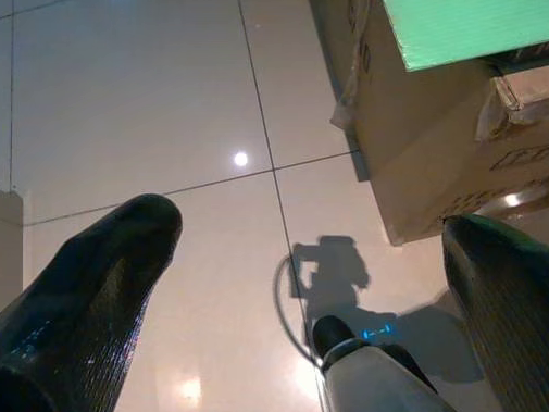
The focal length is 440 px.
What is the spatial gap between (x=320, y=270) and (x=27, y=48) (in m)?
0.79

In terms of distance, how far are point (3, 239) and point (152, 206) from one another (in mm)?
859

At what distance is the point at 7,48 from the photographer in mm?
945

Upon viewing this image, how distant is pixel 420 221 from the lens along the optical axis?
0.60 m

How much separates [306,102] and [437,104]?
470mm

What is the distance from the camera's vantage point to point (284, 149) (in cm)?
82.3

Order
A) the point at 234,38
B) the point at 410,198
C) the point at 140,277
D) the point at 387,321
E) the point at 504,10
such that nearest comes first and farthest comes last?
1. the point at 140,277
2. the point at 504,10
3. the point at 410,198
4. the point at 387,321
5. the point at 234,38

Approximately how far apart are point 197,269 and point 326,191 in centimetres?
26.9

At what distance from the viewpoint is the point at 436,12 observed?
258mm

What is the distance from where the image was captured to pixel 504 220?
0.76 meters

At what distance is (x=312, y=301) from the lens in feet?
2.46

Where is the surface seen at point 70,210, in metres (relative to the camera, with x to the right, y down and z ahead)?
(-0.396, 0.009, 0.843)

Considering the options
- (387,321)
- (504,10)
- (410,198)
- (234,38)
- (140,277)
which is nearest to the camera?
(140,277)

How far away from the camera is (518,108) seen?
29.4 centimetres

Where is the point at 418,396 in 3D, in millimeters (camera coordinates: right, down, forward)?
(83, 110, 259)

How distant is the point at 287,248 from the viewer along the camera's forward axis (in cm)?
77.8

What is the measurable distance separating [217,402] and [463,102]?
1.986ft

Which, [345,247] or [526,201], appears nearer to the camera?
[526,201]

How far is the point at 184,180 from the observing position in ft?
2.72

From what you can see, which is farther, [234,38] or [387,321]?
[234,38]

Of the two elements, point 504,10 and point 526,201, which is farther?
point 526,201

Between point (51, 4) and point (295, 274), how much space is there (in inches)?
31.88

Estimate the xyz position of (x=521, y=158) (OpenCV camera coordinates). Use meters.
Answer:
(0.221, -0.043, 0.395)
